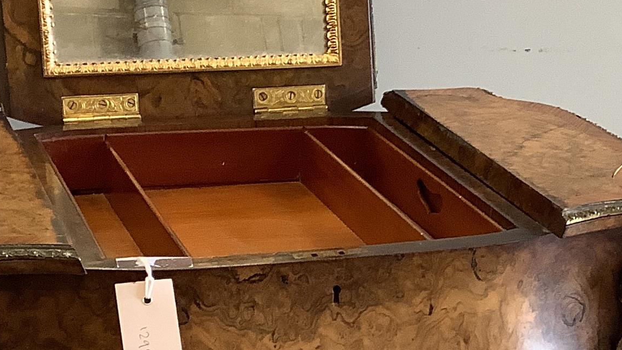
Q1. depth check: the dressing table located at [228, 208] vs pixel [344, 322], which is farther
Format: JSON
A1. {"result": "dressing table located at [228, 208]"}

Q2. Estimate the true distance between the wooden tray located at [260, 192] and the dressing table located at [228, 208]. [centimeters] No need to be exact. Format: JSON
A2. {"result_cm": 6}

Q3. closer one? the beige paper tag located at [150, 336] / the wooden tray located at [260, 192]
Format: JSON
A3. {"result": "beige paper tag"}

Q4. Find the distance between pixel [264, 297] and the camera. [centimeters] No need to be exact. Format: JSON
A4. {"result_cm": 117}

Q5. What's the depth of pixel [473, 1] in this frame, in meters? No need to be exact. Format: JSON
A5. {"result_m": 1.66}

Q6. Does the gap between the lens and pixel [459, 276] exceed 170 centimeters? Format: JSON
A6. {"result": false}

